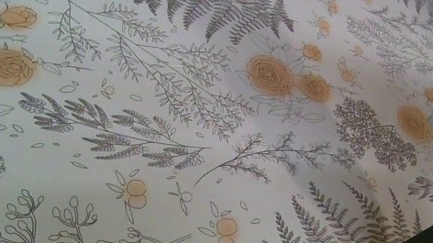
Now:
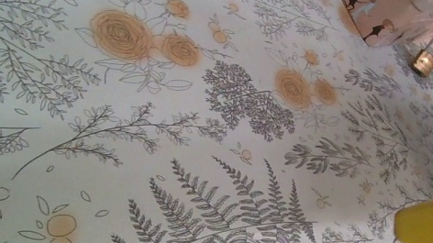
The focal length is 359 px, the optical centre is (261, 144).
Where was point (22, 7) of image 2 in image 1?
[201, 55]
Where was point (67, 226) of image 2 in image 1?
[231, 228]
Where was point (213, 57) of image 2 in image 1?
[342, 94]
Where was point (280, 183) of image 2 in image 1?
[404, 212]
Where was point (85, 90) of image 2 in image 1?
[243, 119]
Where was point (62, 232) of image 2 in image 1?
[227, 232]
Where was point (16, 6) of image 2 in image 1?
[196, 55]
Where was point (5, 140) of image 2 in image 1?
[190, 156]
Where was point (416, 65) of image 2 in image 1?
out of view
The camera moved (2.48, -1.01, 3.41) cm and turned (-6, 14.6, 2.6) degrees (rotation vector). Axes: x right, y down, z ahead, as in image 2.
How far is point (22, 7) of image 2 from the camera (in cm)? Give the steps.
Same point in image 1: (201, 55)
Lens distortion: small
Corrected for the turn = (201, 55) rotated by (6, -14.6, -2.6) degrees = (91, 10)
Disparity in x = 91 - 22 = 69 px
Pixels from centre = 91 - 261 = -170 px
Depth = (focal length × move right - pixels from centre × move ahead) / disparity = (359 × 2.48 - (-170) × 3.41) / 69 = (890.32 - (-579.7)) / 69 = 1470.02 / 69 = 21.3 cm
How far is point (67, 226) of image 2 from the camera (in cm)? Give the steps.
Same point in image 1: (231, 228)
Lens distortion: small
Corrected for the turn = (231, 228) rotated by (6, -14.6, -2.6) degrees = (139, 196)
Disparity in x = 139 - 67 = 72 px
Pixels from centre = 139 - 261 = -122 px
Depth = (focal length × move right - pixels from centre × move ahead) / disparity = (359 × 2.48 - (-122) × 3.41) / 72 = (890.32 - (-416.02)) / 72 = 1306.34 / 72 = 18.1 cm
